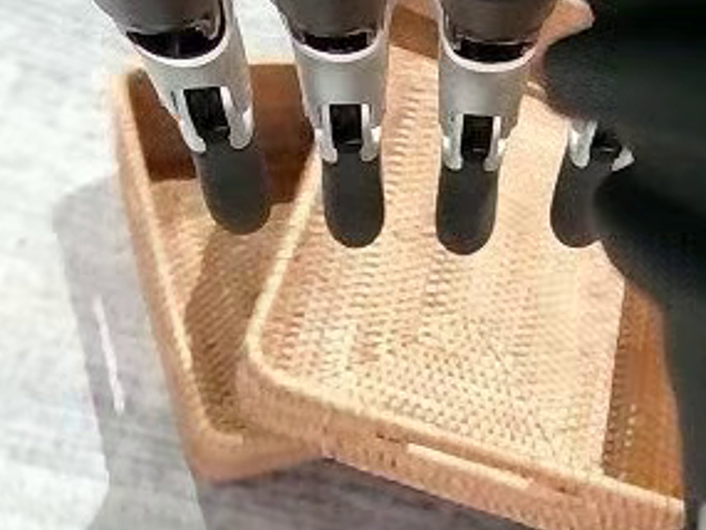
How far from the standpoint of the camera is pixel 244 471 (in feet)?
1.82

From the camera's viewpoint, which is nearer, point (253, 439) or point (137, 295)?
point (253, 439)

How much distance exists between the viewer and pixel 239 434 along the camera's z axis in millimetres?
499

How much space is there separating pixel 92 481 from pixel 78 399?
0.06 m

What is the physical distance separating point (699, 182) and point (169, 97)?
103 millimetres

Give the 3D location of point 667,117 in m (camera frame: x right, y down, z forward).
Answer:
(0.025, -0.011, 0.064)

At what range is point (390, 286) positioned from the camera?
0.51m

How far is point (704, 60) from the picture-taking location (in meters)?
0.06

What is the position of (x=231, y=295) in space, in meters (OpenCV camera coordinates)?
(-0.099, 0.027, 0.644)

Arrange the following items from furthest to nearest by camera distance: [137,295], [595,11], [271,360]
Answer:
[137,295] > [271,360] > [595,11]

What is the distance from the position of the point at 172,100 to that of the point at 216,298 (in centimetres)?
50.5

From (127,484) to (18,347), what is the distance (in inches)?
5.21

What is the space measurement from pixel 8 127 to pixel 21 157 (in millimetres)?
29

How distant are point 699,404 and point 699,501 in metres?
0.01

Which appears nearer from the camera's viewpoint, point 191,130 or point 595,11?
point 595,11

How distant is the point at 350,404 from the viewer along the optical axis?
0.39 meters

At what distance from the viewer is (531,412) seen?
0.49 m

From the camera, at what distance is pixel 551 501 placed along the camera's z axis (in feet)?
1.42

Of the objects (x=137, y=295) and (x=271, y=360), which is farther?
(x=137, y=295)

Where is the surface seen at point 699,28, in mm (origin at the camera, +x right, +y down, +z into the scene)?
(26, -17, 61)

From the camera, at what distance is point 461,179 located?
0.572 feet

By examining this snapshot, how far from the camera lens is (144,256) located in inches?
23.55

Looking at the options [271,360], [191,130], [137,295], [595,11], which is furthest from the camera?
[137,295]
